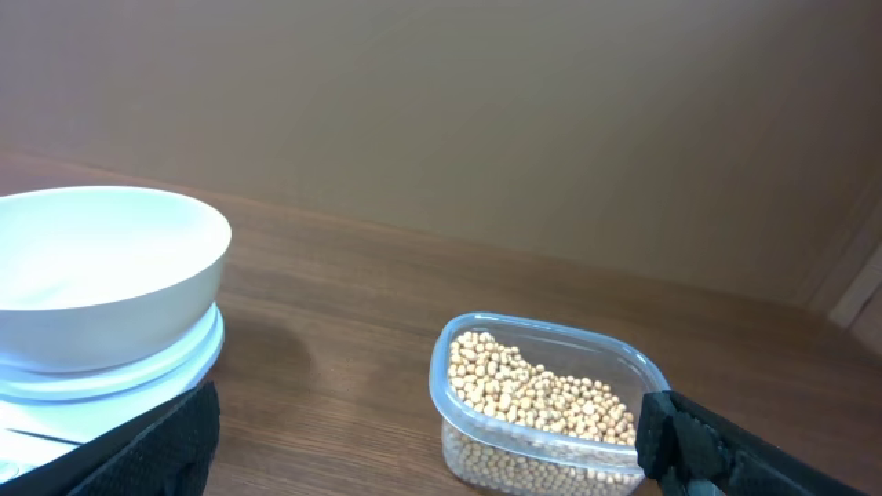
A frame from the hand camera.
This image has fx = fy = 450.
| the white bowl at <115, 248> left-right offset from the gripper axis (centimeters; positive means right) | -26 |
| the small white scale at <62, 407> left-right relation to gripper | left |
| end effector to the white bowl at <115, 248> axial (centimeters) | 25 |
| TCP advance needed to reach the small white scale at <62, 407> (centimeters) | 13 |
